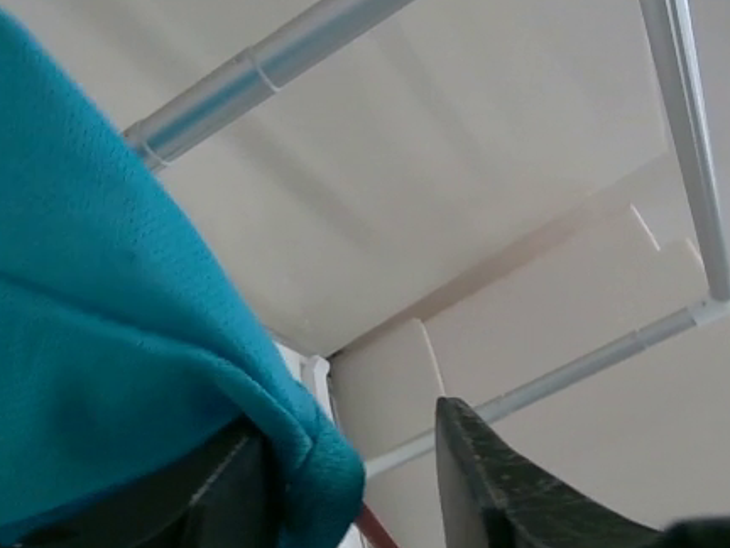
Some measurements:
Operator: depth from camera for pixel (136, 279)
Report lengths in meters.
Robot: 0.134 m.
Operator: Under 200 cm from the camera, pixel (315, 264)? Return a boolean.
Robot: True
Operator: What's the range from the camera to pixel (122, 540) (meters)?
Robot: 0.069 m.
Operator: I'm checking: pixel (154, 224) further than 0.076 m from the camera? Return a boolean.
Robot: True
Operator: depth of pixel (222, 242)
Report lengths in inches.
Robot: 29.6 in.
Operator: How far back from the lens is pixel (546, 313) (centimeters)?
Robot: 88.0 cm.
